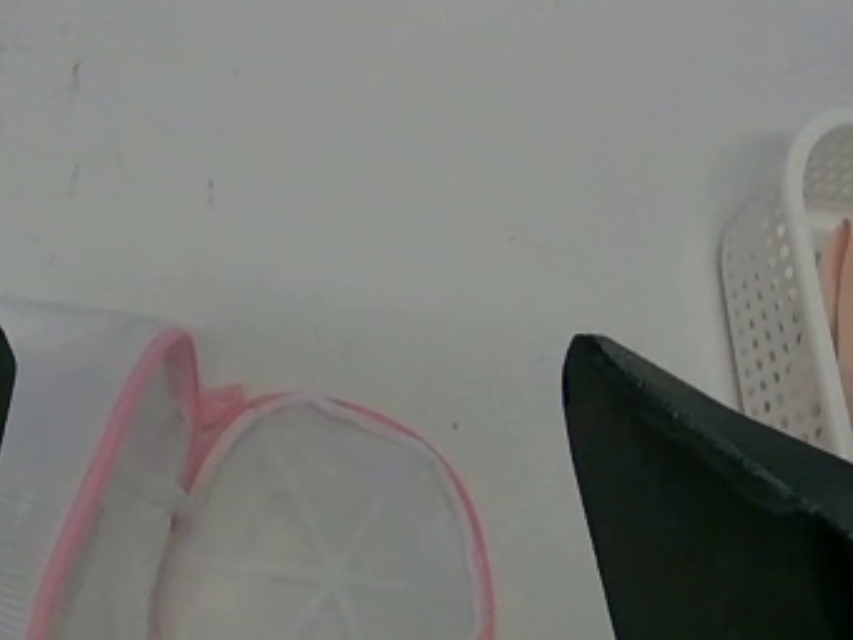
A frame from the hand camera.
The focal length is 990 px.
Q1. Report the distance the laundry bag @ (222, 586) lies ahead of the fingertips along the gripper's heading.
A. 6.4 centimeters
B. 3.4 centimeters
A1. A

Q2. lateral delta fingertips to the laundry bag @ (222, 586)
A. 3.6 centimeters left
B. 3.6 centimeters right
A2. A

